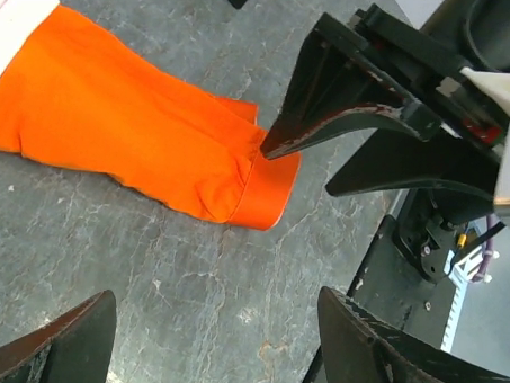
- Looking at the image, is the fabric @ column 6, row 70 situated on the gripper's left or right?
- Left
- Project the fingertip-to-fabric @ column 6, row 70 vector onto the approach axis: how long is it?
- Approximately 0.124 m
